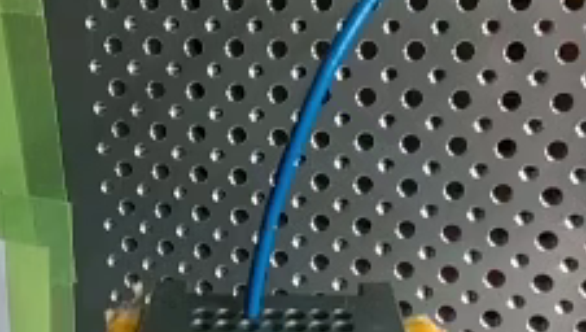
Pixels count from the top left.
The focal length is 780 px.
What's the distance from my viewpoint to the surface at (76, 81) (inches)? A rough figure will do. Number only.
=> 15
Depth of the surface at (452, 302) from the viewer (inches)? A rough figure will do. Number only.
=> 14
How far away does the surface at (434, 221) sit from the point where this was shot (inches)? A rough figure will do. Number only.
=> 14
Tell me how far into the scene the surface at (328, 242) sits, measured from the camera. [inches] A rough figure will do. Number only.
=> 15
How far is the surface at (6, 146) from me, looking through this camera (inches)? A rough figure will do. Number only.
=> 16
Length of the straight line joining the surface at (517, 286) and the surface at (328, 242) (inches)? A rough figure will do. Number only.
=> 3
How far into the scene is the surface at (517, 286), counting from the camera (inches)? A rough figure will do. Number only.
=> 14
